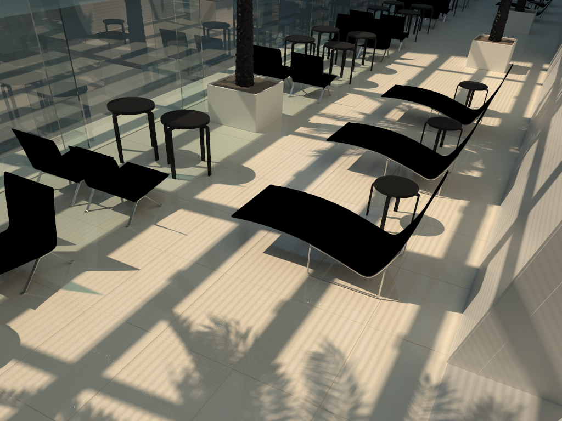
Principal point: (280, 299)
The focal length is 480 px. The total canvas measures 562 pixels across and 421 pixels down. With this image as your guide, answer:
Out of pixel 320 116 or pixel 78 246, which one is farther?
pixel 320 116

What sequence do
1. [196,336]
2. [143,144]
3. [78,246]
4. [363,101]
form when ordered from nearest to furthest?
[196,336]
[78,246]
[143,144]
[363,101]

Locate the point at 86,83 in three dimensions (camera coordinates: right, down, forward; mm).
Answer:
(-2838, -3161, 7000)

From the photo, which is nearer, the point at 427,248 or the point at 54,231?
the point at 54,231

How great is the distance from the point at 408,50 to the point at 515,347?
41.8ft

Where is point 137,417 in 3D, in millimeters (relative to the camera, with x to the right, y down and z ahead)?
(-1122, 923, 3740)

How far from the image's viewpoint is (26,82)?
617cm

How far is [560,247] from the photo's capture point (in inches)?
131

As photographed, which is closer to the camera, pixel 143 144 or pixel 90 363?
pixel 90 363

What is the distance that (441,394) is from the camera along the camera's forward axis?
13.3ft

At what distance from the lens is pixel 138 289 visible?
4.94 m

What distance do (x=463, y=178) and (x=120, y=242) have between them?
5.18 m

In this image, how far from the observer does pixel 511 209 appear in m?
5.59

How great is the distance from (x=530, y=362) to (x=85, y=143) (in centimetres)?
622

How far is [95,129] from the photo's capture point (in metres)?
7.41

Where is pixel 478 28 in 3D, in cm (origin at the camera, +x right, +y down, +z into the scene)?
(713, -978, 1724)

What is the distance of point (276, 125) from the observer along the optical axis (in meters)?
8.75

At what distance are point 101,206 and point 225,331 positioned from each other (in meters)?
2.90

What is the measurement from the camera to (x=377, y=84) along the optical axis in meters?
11.1

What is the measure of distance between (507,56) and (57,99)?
36.4ft

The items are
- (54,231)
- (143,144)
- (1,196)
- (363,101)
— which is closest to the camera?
(54,231)

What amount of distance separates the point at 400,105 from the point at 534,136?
332cm

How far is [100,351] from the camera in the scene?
425cm
